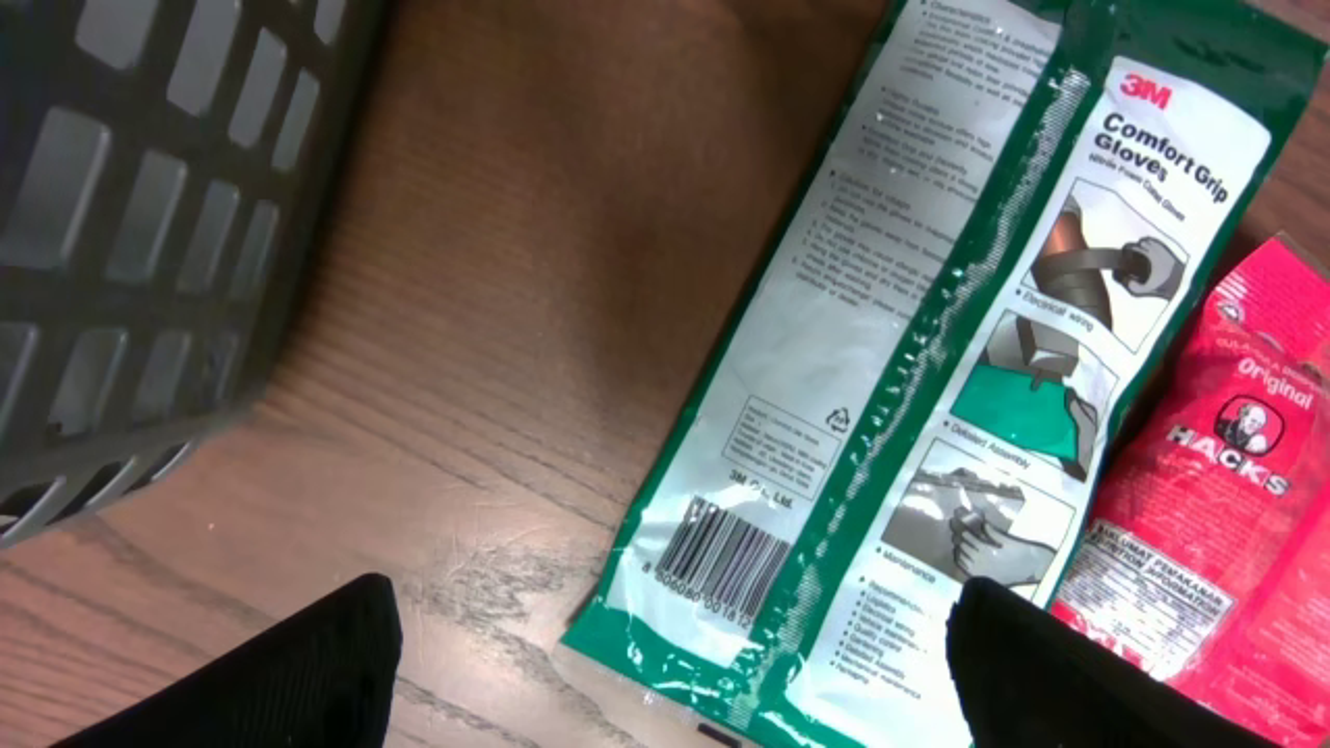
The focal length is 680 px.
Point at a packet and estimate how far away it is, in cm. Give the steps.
Pixel: (1046, 158)
Endpoints: (770, 255), (1111, 431)
Size in pixels = sqrt((1111 - 770)**2 + (431 - 255)**2) = 384 px
Physical size ~ 12.5 cm
Distance from the camera = focal length * physical size / size in pixels = 680 * 12.5 / 384 = 22.1 cm
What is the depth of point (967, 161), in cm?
21.8
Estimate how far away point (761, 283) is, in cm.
22.5
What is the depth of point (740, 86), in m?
0.233
